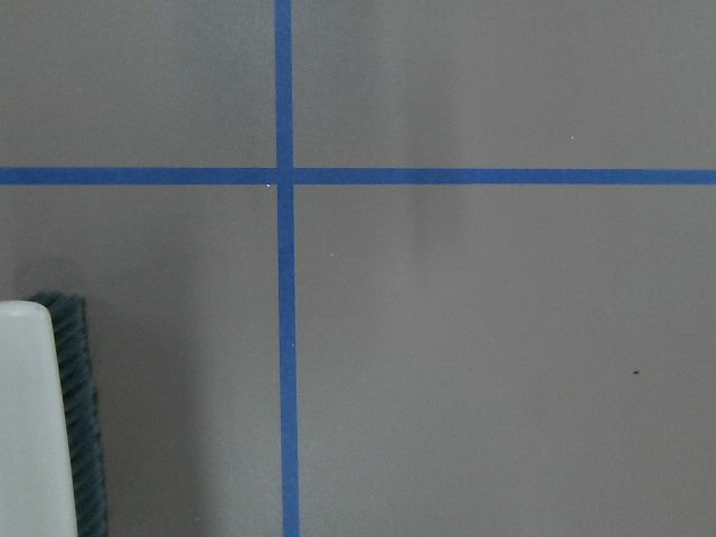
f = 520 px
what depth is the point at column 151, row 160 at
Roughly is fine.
~30 cm
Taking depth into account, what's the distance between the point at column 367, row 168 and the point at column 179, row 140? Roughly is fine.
~11 cm
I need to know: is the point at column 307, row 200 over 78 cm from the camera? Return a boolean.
False
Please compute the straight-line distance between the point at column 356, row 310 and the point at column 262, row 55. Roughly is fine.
~16 cm
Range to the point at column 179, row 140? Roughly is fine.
~30 cm
